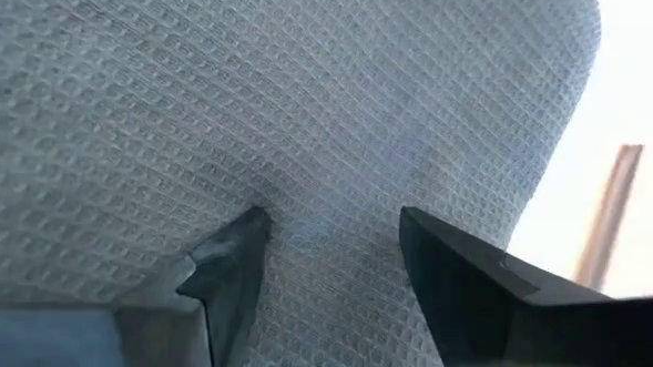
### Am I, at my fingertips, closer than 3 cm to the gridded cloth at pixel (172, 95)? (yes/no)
No

